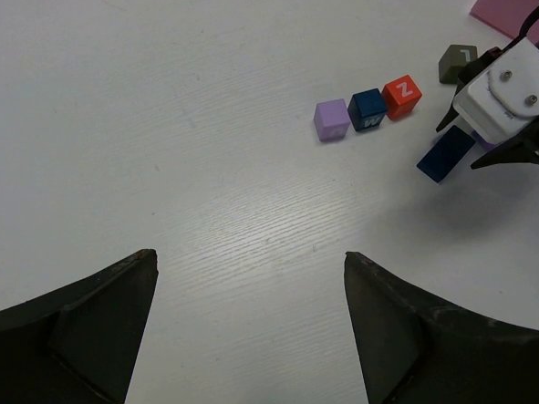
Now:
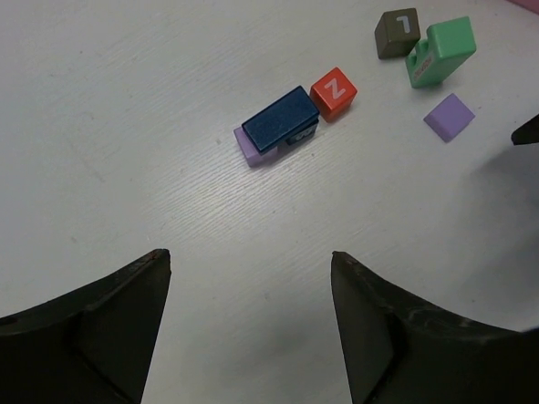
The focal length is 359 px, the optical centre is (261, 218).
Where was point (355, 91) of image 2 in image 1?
[420, 95]
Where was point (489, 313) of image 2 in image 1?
[515, 306]
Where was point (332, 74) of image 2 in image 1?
[403, 79]
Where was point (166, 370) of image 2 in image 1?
[209, 296]
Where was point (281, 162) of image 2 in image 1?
[346, 142]
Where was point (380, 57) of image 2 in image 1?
[441, 81]
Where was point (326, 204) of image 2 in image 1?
[380, 183]
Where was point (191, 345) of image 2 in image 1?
[237, 278]
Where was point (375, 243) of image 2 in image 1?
[418, 223]
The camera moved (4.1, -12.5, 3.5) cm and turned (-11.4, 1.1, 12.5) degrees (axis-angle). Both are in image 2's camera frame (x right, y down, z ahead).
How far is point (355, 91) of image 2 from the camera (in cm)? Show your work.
Same point in image 1: (420, 95)
Lens distortion: small
Corrected for the turn = (420, 95) rotated by (11.4, -1.1, -12.5) degrees = (387, -25)
Disparity in y = -25 - 91 = -116 px
Pixels from centre = -25 - 218 = -243 px
Depth = (focal length * move down - pixels from centre * move ahead) / disparity = (359 * (-12.5) - (-243) * 3.5) / (-116) = (-4487.5 - (-850.5)) / (-116) = -3637 / (-116) = 31.4 cm
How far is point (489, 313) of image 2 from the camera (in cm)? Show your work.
Same point in image 1: (515, 306)
Lens distortion: small
Corrected for the turn = (515, 306) rotated by (11.4, -1.1, -12.5) degrees = (507, 179)
Disparity in y = 179 - 313 = -134 px
Pixels from centre = 179 - 218 = -39 px
Depth = (focal length * move down - pixels from centre * move ahead) / disparity = (359 * (-12.5) - (-39) * 3.5) / (-134) = (-4487.5 - (-136.5)) / (-134) = -4351 / (-134) = 32.5 cm
